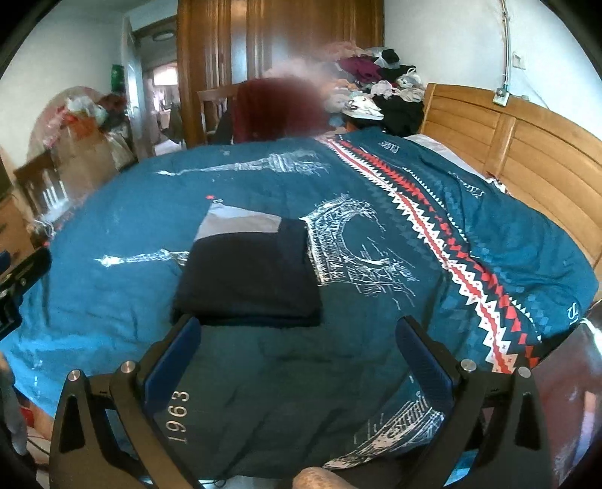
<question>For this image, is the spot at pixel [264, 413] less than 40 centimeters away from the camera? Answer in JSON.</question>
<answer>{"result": true}</answer>
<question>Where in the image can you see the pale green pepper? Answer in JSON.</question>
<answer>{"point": null}</answer>
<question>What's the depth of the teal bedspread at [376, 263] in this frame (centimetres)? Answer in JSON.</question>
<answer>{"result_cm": 46.1}</answer>
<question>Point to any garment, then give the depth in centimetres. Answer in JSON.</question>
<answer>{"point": [248, 278], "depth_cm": 41.0}</answer>
